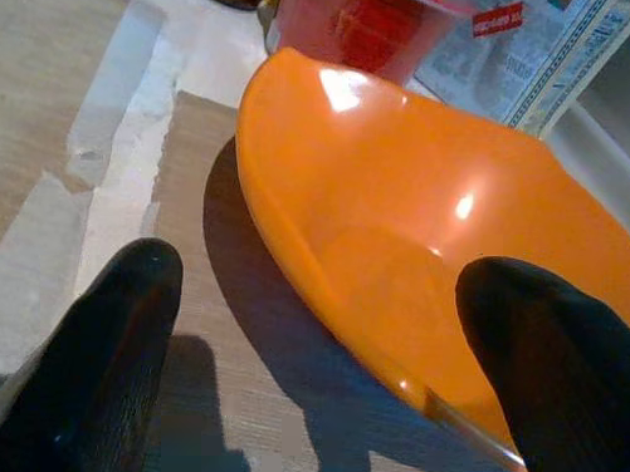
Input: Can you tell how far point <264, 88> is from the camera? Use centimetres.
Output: Approximately 17 cm
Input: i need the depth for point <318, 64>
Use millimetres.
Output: Approximately 205 mm
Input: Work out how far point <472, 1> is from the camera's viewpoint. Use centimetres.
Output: Approximately 38 cm
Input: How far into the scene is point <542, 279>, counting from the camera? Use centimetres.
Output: Approximately 9 cm
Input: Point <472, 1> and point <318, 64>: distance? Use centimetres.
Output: Approximately 24 cm
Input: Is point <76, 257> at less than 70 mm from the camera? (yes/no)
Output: No
